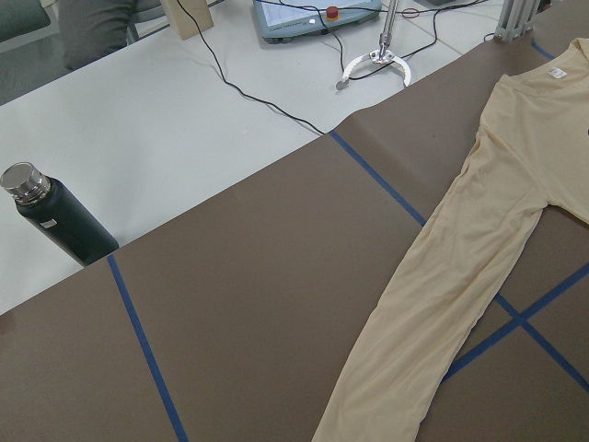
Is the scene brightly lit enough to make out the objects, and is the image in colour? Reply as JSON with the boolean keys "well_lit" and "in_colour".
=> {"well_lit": true, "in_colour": true}
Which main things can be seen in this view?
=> Garment, bottle, blue tape lines, cables, wheeled stand base, electronic device
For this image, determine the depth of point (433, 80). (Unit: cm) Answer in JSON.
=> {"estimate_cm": 74.7}
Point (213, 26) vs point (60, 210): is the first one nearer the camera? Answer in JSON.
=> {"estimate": false}
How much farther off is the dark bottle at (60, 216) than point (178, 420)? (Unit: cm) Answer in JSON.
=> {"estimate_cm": 12.8}
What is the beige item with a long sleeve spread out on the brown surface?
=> A long-sleeved shirt
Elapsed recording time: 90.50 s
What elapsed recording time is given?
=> The elapsed recording time is 90.50 s.
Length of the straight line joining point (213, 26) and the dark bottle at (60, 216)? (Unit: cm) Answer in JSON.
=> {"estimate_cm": 72.9}
